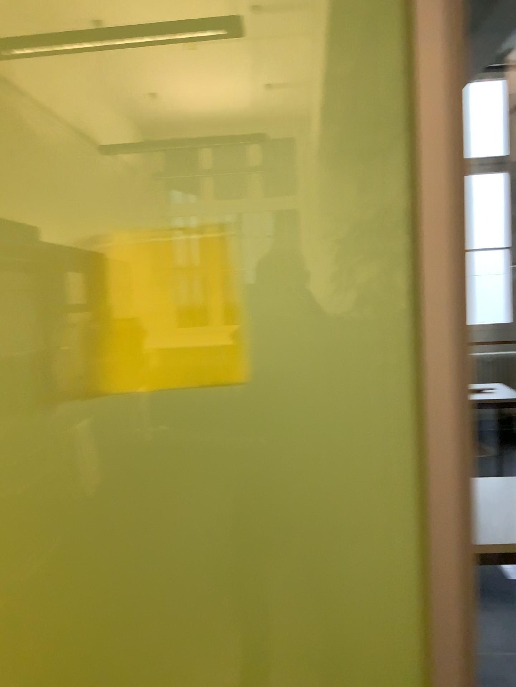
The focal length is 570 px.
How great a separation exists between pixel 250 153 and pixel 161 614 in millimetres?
675

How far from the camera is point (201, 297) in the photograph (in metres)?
0.80

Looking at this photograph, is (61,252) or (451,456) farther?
(61,252)

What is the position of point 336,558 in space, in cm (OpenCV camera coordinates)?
(11, 32, 81)

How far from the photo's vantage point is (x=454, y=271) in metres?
0.74

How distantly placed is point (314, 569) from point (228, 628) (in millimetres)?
157

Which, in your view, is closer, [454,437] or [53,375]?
[454,437]

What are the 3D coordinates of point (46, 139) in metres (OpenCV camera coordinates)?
(-0.29, -0.27, 0.79)

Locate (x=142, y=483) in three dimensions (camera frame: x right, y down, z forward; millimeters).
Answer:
(-165, 213, 825)

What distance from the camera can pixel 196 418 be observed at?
0.81 m

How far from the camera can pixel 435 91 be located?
0.74 m

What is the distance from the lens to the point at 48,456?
0.83m

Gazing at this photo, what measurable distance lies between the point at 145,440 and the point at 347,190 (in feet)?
1.47

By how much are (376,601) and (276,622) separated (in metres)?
0.15

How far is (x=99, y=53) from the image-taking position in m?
0.78

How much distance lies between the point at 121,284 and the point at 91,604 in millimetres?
474

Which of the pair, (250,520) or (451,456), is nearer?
(451,456)

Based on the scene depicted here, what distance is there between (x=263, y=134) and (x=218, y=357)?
311mm

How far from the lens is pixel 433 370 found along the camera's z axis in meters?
0.76

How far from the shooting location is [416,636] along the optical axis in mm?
810

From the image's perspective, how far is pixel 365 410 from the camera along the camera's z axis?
79cm
